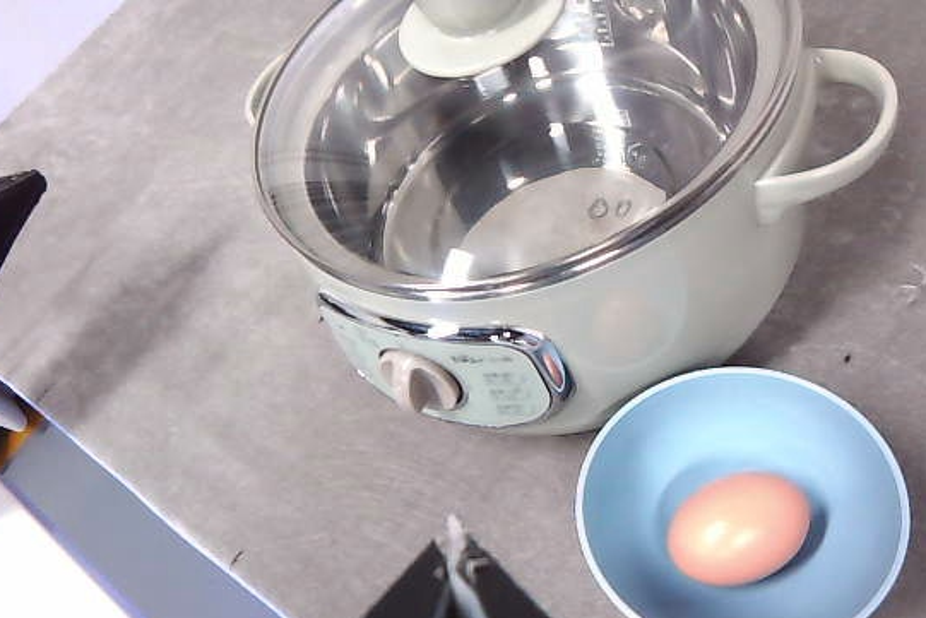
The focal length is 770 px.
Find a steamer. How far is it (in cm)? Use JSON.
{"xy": [697, 273], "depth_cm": 30.0}
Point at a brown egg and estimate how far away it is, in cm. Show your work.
Pixel: (738, 526)
Endpoints: (670, 552), (810, 506)
Span in pixels = sqrt((810 - 670)^2 + (552 - 506)^2) = 147 px
Physical span ≈ 5.8 cm
Distance from the camera = focal length * physical span / span in pixels = 770 * 5.8 / 147 = 30.4 cm
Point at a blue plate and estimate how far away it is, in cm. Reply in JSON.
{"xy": [646, 548], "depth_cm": 34.3}
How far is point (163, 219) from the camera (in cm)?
59.7
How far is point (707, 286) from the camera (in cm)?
30.9
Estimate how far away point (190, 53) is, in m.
0.70
